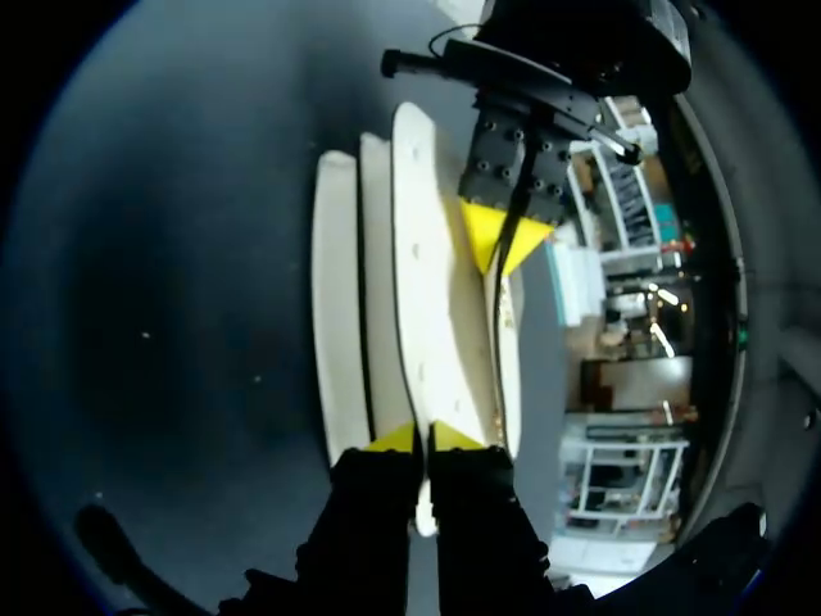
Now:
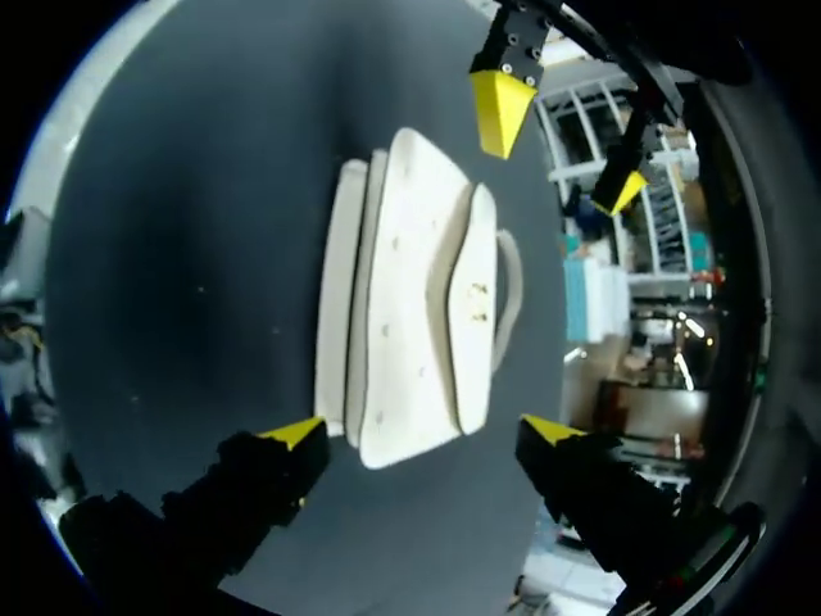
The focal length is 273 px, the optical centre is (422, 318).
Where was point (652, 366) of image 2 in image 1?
[629, 339]
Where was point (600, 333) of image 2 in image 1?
[578, 315]
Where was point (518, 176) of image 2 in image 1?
hidden
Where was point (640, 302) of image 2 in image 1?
[612, 279]
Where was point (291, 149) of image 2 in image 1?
[255, 140]
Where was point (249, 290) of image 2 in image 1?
[217, 334]
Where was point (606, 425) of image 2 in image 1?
[591, 404]
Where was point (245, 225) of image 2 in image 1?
[201, 243]
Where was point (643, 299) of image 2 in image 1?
[613, 276]
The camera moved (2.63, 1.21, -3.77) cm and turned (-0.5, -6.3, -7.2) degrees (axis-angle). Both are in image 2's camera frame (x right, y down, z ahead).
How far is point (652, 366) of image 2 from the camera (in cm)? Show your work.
In image 1: (629, 339)
Lens distortion: too large to triangulate
Estimated depth: about 286.9 cm
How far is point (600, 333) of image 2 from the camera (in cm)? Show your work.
In image 1: (578, 315)
Lens distortion: too large to triangulate
Estimated depth: about 145.6 cm
